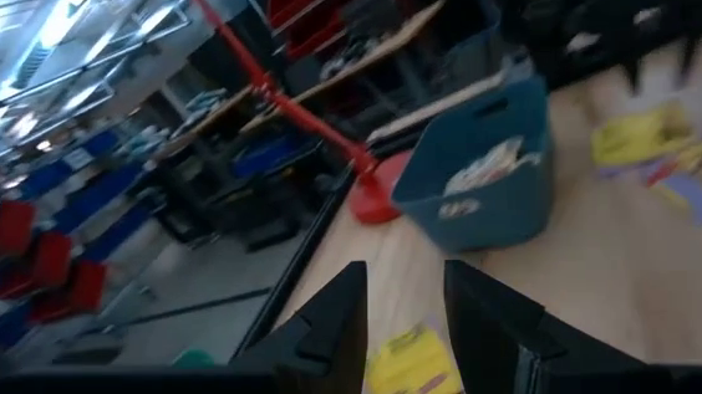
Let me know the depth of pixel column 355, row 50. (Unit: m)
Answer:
2.724 meters
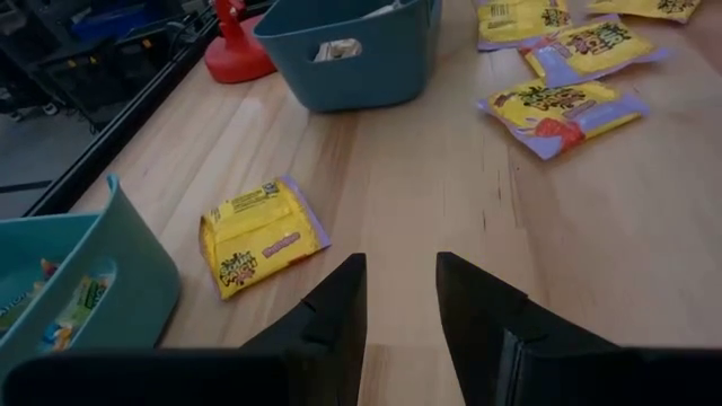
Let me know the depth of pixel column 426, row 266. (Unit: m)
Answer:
0.197 meters
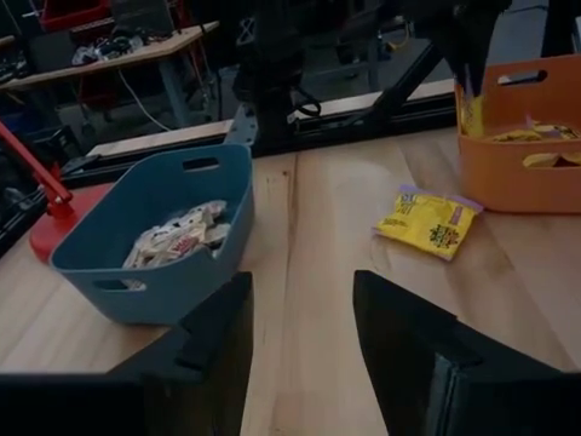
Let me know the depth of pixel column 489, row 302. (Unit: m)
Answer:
0.297 meters
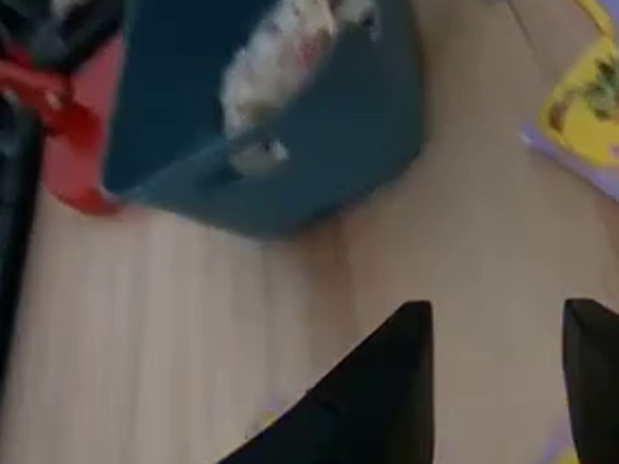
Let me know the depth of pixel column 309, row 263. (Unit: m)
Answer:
0.339 meters
